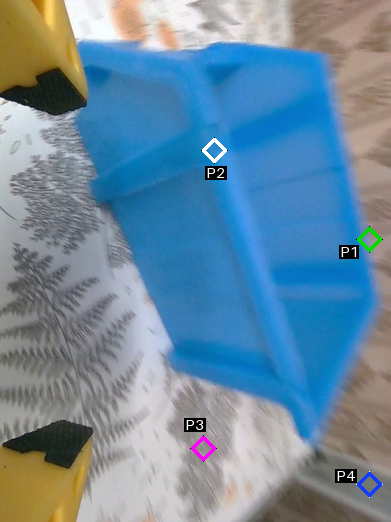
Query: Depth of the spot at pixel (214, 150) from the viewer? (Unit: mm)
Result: Depth: 133mm.
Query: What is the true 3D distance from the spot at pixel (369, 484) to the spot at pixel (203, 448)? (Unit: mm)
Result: It comes to 272mm.
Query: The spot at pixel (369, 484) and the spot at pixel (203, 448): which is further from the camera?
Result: I think the spot at pixel (369, 484).
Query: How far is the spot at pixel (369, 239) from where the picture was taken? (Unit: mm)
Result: The spot at pixel (369, 239) sits about 405mm away.
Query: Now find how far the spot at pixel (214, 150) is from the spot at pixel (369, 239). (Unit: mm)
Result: 347mm
